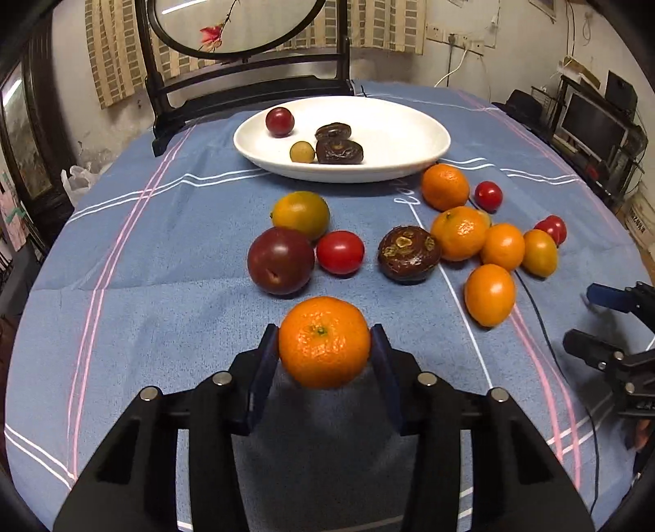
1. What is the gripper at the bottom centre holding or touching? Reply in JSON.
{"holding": null, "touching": "possibly the orange between its jaws, contact unclear"}
2. Any idea how far the red cherry tomato near column 340, row 252 is from the white plate near column 401, row 135 in centimeters? Round it. Just the number.
24
3. Is the dark plum near column 281, row 261 located more distant from the camera compared to the white plate near column 401, row 135? True or false?
false
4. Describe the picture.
A black gripper faces a round table with a blue striped cloth, where oranges, tomatoes and other small fruits lie around a white plate holding a few more pieces.
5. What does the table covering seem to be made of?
Woven fabric
